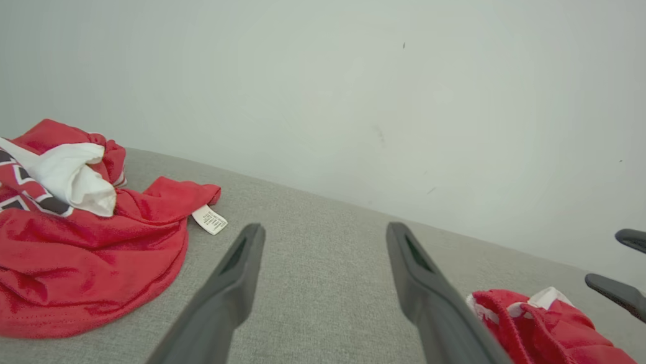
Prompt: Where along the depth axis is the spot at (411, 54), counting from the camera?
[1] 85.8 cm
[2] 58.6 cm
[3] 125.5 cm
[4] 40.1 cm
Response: [2] 58.6 cm

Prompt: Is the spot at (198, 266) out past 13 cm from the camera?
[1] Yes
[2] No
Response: [1] Yes

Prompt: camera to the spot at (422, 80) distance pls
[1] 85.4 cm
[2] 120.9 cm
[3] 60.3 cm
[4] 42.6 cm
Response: [3] 60.3 cm

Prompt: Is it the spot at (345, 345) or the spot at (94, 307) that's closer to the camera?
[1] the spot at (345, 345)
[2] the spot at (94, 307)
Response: [2] the spot at (94, 307)

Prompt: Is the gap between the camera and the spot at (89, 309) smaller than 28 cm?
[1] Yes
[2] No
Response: [1] Yes

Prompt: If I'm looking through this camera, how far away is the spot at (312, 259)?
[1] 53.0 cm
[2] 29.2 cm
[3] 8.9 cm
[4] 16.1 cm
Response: [2] 29.2 cm

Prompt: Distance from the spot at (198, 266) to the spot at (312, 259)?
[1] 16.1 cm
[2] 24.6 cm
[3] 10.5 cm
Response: [3] 10.5 cm

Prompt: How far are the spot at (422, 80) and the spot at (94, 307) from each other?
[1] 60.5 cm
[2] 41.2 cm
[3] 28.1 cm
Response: [1] 60.5 cm

